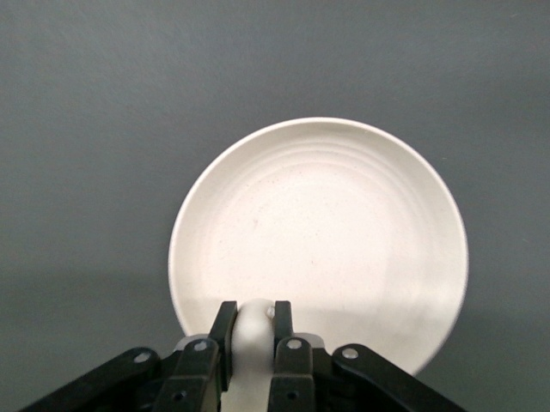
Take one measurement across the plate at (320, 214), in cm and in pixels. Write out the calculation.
True size ≈ 19.4 cm
Edges: (180, 211), (467, 261)
Apparent size = √((467 − 180)² + (261 − 211)²) = 291 px
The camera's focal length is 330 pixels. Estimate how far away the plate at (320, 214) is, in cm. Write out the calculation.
Depth = focal length × true size ÷ apparent size = 330 × 19.4 ÷ 291 = 22.0 cm
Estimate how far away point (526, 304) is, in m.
0.252
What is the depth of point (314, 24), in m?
0.231
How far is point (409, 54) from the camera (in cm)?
23.4
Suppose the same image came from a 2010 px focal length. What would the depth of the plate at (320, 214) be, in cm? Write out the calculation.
Depth = focal length × true size ÷ apparent size = 2010 × 19.4 ÷ 291 = 134.0 cm
